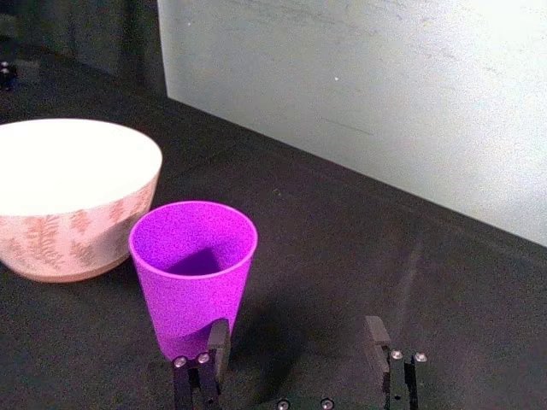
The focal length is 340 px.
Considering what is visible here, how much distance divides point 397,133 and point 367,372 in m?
0.578

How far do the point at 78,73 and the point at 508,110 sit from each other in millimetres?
767

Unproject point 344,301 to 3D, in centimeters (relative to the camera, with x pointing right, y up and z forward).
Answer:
(5.7, -7.7, 26.7)

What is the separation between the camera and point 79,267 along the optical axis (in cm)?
22.0

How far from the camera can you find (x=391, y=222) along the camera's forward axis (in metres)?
0.366

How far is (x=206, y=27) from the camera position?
81.4cm

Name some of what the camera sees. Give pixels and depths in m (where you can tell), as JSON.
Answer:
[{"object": "cup", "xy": [195, 273]}, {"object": "bowl", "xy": [68, 196], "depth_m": 0.288}]

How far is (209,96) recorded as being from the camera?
2.954ft

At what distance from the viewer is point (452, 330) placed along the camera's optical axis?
25.7 cm

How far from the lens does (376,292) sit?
27.9 cm

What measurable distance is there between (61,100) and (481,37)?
0.680 m

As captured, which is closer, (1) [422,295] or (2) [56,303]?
(2) [56,303]

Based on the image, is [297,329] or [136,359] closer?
[136,359]

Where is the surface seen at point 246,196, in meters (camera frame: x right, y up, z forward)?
(-0.029, 0.010, 0.367)

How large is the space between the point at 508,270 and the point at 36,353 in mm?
393

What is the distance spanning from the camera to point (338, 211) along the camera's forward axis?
36.8 centimetres

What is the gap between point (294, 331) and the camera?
0.238 meters

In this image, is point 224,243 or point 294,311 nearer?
point 224,243
